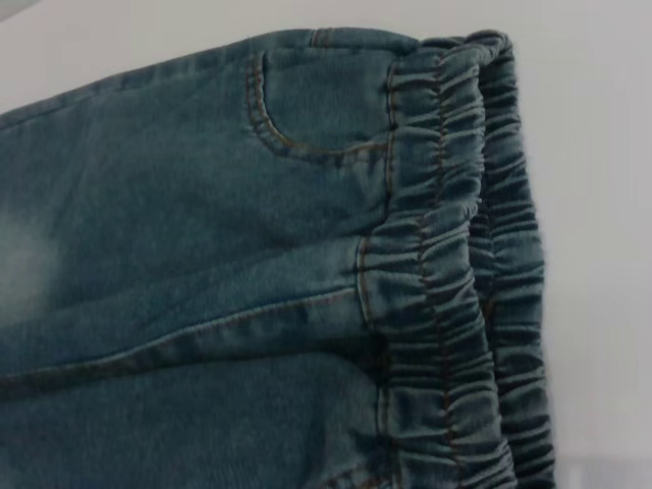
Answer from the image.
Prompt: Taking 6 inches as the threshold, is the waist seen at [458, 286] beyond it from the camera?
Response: yes

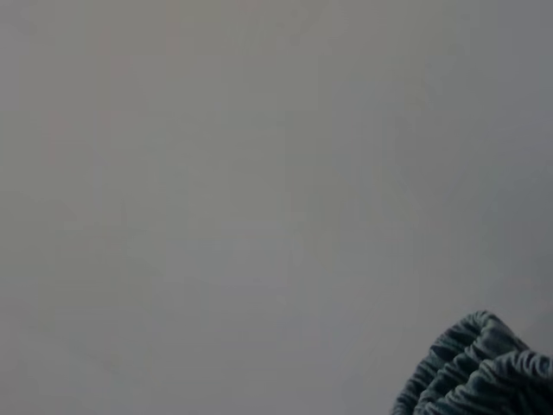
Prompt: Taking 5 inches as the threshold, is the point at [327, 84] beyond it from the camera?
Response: yes

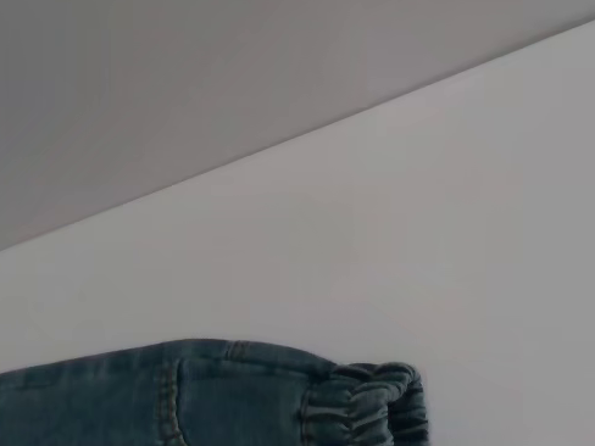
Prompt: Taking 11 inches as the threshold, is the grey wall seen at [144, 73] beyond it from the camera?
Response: yes

